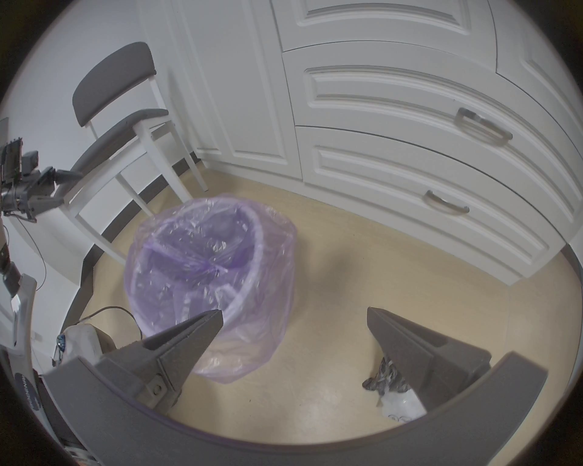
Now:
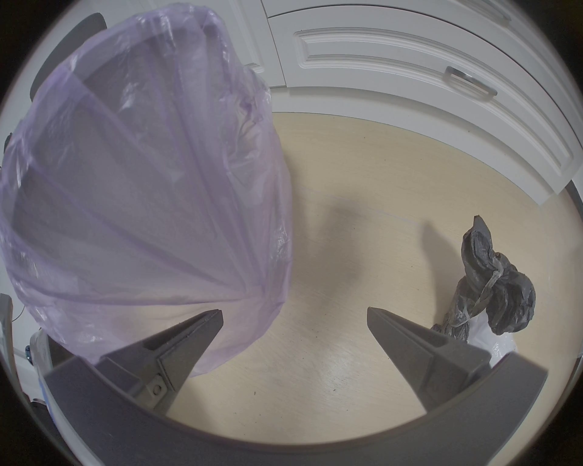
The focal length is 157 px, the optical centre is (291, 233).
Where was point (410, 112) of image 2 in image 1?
[393, 217]
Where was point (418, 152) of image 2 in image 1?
[392, 251]
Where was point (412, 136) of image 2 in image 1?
[393, 234]
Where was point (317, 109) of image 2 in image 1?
[324, 200]
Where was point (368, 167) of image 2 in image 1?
[349, 264]
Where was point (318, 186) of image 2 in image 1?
[311, 274]
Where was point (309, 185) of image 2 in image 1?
[306, 273]
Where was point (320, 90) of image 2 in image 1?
[327, 189]
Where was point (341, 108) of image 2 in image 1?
[342, 204]
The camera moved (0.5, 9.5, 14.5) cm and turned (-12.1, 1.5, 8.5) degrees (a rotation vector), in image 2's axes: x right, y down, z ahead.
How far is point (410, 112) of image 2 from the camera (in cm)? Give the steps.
Match in image 1: (393, 217)
Lens distortion: too large to triangulate
Estimated depth: about 23.7 cm
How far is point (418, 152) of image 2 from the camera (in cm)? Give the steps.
Match in image 1: (392, 251)
Lens distortion: too large to triangulate
Estimated depth: about 25.0 cm
